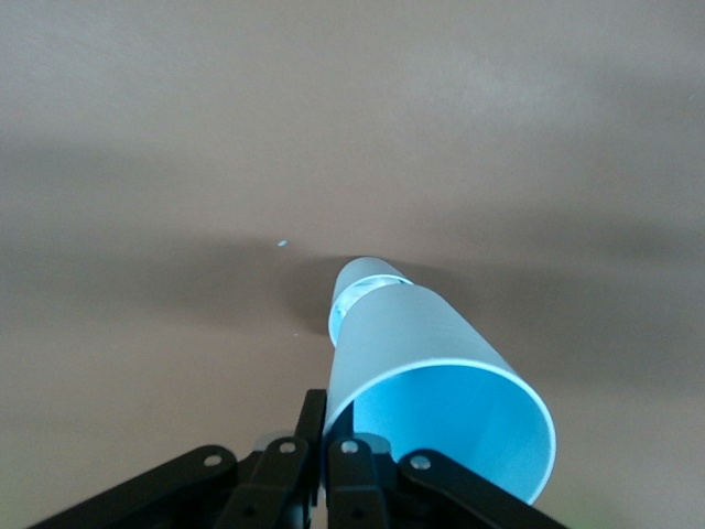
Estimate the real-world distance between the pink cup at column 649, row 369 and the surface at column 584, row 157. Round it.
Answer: I can't see the pink cup here.
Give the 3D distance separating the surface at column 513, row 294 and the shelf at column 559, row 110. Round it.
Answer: I don't see the shelf anywhere in the frame.
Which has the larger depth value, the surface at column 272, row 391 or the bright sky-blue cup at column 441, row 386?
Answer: the surface at column 272, row 391
